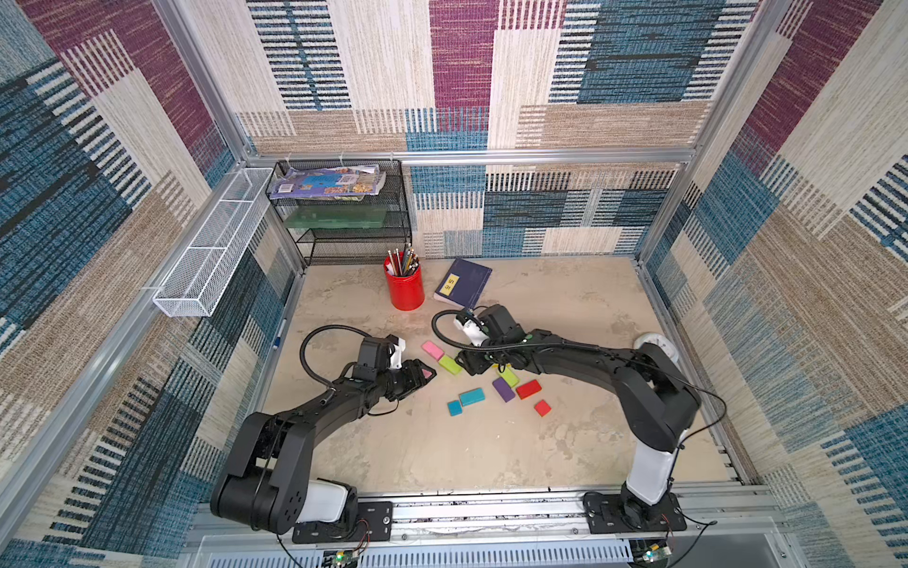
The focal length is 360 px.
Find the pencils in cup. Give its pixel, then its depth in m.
(405, 262), 1.047 m
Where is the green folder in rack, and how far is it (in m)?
(302, 217), 1.017 m
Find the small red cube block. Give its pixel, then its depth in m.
(541, 407), 0.908 m
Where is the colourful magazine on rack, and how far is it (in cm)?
(338, 182), 84.5 cm
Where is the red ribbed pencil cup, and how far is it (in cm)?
(406, 292), 108.1 cm
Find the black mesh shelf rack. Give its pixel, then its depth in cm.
(331, 219), 95.3 cm
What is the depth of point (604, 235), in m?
1.217
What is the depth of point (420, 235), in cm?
119.5
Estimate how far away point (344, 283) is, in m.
1.179
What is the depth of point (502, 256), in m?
1.271
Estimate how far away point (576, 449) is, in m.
0.844
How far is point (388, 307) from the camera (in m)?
1.107
